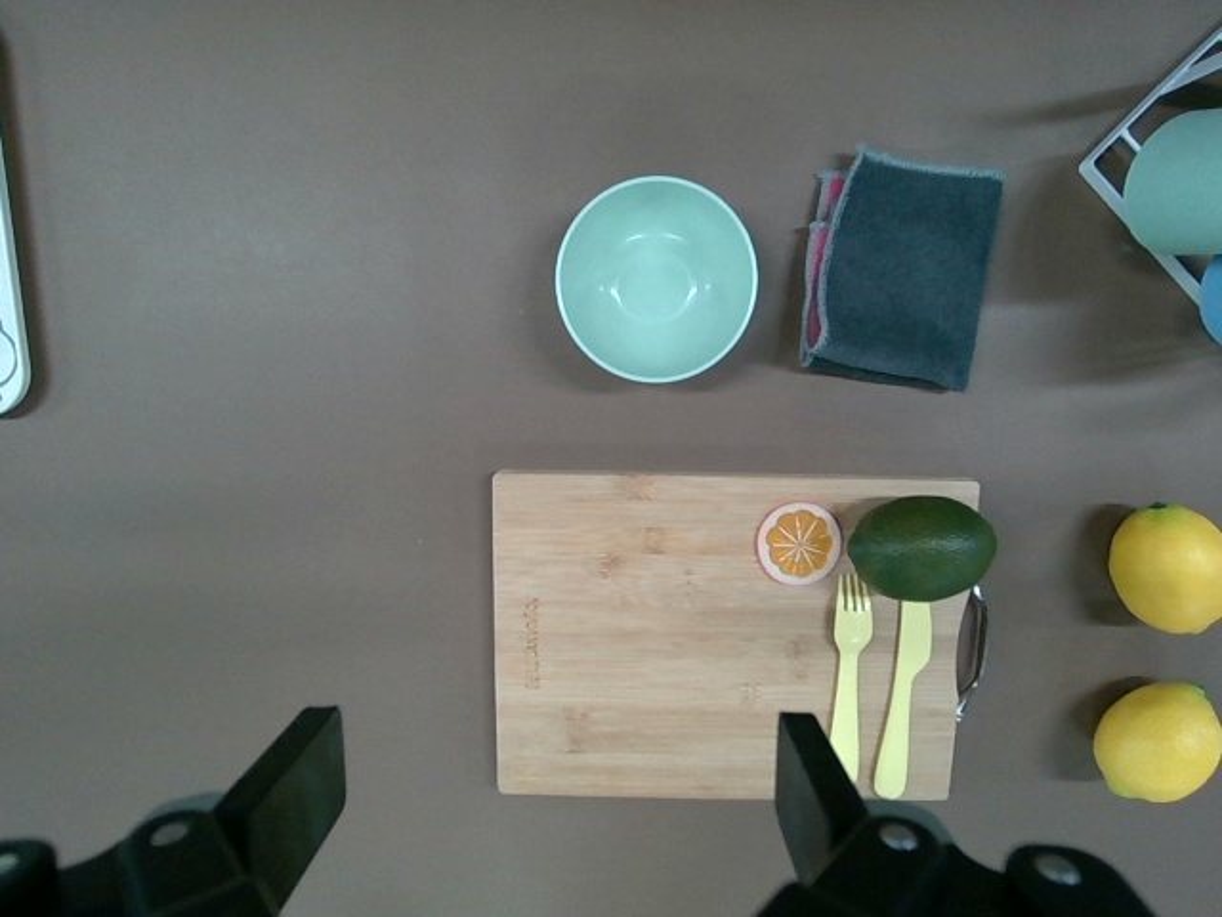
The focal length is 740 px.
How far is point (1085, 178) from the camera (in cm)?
47.5
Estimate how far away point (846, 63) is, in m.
0.469
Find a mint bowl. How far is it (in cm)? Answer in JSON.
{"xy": [655, 262], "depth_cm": 47.4}
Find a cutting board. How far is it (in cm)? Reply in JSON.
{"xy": [652, 650], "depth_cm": 51.8}
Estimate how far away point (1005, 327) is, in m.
0.491
